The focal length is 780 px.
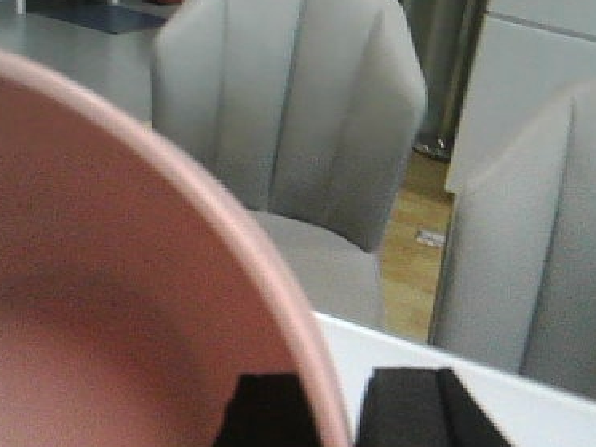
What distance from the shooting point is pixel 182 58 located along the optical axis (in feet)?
4.906

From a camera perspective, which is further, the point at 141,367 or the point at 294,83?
the point at 294,83

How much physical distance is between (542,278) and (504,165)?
16.6cm

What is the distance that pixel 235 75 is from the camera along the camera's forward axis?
5.094 ft

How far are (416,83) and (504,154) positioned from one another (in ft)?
1.757

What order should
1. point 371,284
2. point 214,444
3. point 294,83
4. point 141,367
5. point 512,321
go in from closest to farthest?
point 214,444
point 141,367
point 512,321
point 371,284
point 294,83

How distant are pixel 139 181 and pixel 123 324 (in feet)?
0.119

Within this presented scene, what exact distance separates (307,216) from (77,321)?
1463mm

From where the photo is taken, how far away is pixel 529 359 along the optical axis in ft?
3.424

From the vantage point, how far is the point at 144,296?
14.8 cm

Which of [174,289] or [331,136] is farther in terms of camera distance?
[331,136]

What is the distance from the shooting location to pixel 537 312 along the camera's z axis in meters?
1.022

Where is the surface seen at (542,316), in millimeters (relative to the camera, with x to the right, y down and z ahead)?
(322, 123, 1028)

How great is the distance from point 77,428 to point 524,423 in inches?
17.49

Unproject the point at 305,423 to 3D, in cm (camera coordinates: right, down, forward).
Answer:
(0.1, 2.5, 10.0)

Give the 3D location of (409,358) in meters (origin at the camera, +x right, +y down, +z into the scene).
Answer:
(0.087, 0.104, 0.607)

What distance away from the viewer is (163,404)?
0.507ft

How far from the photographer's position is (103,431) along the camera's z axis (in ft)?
0.521

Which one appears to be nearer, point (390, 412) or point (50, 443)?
point (390, 412)

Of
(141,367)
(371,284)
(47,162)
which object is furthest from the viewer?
(371,284)

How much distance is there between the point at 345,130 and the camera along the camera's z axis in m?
1.509

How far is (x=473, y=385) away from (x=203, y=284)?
0.478m

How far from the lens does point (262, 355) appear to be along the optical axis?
5.18 inches
